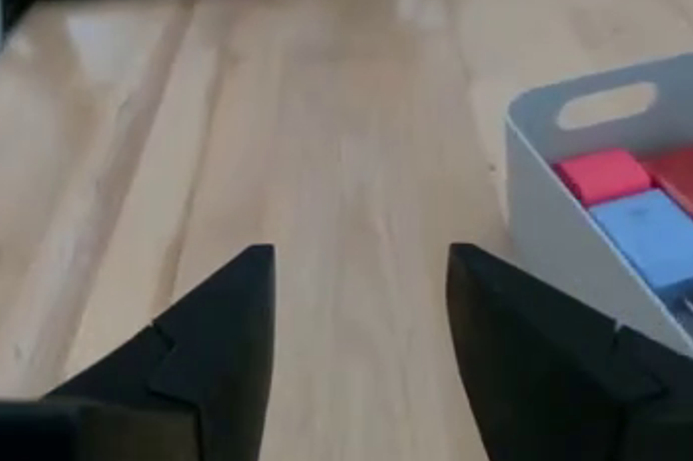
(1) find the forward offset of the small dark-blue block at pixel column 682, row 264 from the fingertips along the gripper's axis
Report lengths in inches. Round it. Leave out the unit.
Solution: 7
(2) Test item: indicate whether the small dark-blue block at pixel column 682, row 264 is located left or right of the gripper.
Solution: right
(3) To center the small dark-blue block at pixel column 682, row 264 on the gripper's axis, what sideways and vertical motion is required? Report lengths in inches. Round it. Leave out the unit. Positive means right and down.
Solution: (7, 4)
